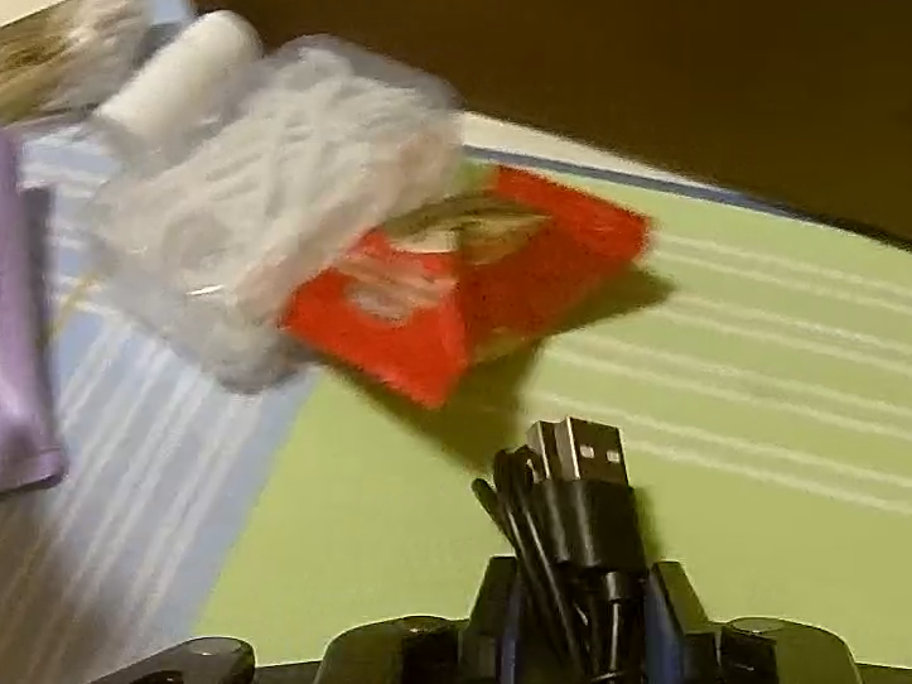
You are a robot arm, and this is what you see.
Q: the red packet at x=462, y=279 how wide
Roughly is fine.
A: 3 centimetres
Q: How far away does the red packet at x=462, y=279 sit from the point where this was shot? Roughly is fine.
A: 18 centimetres
